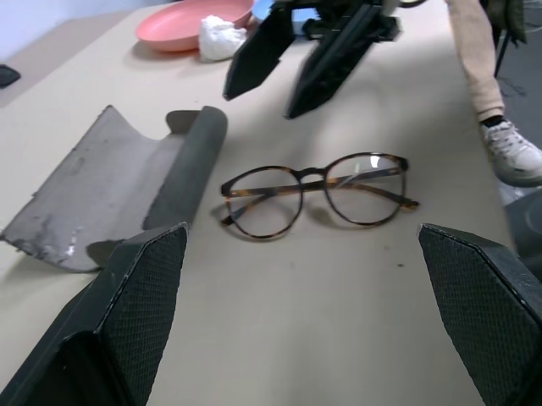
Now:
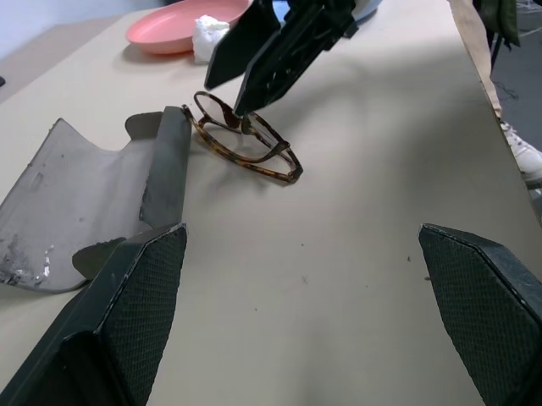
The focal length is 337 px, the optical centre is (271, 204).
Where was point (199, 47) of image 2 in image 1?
[205, 46]
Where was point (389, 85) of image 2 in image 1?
[382, 85]
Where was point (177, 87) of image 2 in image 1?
[188, 85]
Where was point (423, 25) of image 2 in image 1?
[419, 28]
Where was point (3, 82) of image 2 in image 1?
[18, 76]
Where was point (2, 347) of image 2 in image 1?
[31, 315]
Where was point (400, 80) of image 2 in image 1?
[392, 81]
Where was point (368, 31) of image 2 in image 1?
hidden
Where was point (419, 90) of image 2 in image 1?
[409, 91]
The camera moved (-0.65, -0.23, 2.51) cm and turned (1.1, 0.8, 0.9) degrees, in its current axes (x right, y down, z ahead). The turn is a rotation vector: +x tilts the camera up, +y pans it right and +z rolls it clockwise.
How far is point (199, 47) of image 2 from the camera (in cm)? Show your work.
Match in image 1: (205, 46)
Lens distortion: small
Without the rotation = (205, 46) rotated by (-1.1, -0.8, -0.9) degrees = (198, 54)
Shift in y = 54 − 47 = 7 px, too small to triangulate
Estimated depth ≈ 41.8 cm
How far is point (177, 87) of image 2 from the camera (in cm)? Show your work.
Match in image 1: (188, 85)
Lens distortion: small
Without the rotation = (188, 85) rotated by (-1.1, -0.8, -0.9) degrees = (182, 93)
Shift in y = 93 − 87 = 6 px, too small to triangulate
Estimated depth ≈ 39.8 cm
